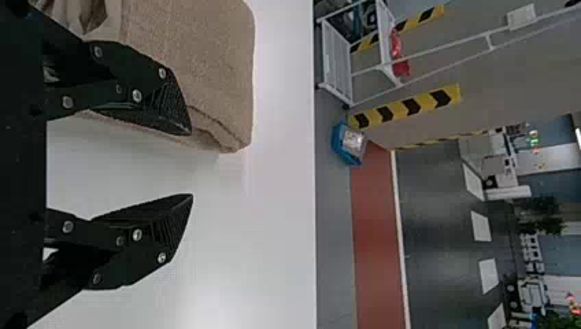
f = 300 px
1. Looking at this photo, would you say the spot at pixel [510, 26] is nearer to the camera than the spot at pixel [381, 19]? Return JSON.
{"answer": true}
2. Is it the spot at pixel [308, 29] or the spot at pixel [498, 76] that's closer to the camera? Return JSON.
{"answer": "spot at pixel [308, 29]"}
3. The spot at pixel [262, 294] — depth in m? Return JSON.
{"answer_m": 0.35}
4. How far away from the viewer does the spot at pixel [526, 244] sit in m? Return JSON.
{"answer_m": 11.03}
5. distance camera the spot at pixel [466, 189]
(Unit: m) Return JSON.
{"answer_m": 5.81}
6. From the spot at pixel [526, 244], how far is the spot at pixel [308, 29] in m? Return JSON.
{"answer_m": 14.00}
